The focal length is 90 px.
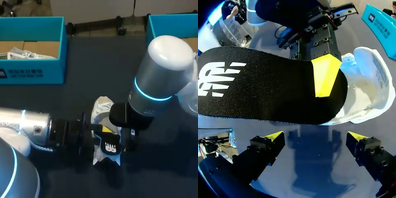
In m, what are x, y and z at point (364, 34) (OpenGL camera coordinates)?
(0.282, 0.309, -0.222)

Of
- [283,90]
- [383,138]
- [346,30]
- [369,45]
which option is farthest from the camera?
[346,30]

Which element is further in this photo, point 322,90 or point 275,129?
point 275,129

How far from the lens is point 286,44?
122 millimetres

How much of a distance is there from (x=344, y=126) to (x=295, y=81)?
18.1cm

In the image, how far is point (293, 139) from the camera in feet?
0.67

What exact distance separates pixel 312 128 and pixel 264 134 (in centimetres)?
13.8

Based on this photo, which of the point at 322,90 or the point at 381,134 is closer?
the point at 322,90

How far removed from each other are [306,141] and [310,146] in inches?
0.61

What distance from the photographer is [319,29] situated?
2.91 inches

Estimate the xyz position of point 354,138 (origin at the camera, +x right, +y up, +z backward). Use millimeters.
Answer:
(59, -43, -69)

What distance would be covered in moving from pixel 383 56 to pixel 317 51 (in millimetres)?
361

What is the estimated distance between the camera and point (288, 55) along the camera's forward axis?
256mm

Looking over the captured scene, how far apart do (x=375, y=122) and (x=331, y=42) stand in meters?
0.24

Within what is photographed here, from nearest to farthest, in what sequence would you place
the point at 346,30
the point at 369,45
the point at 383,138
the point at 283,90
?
the point at 283,90, the point at 383,138, the point at 369,45, the point at 346,30

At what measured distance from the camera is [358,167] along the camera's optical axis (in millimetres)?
143

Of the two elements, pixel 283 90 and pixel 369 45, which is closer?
pixel 283 90

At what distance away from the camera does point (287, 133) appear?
0.21 meters

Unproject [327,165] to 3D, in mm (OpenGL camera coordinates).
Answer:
(70, -175, -169)

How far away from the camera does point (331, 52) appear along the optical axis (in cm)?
6.6

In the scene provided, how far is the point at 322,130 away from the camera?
192 millimetres

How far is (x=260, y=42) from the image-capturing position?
1.032 feet

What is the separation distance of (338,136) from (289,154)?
0.14 meters
